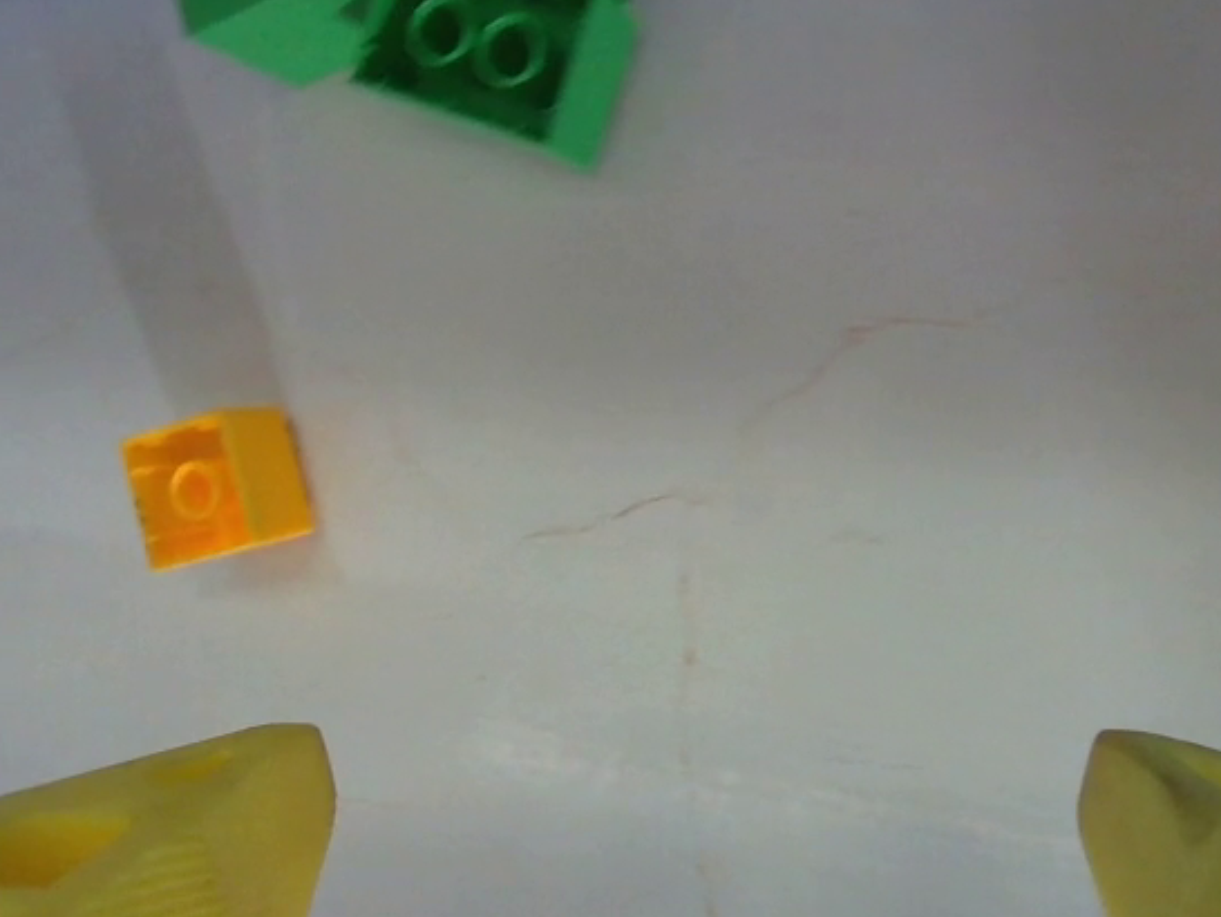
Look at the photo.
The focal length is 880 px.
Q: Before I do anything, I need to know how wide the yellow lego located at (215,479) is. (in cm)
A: My estimate is 3.8 cm.
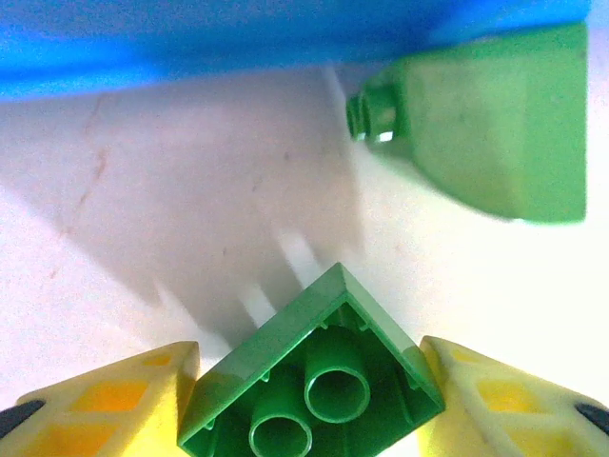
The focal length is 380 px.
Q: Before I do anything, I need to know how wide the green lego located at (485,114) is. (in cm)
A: My estimate is 2.4 cm.
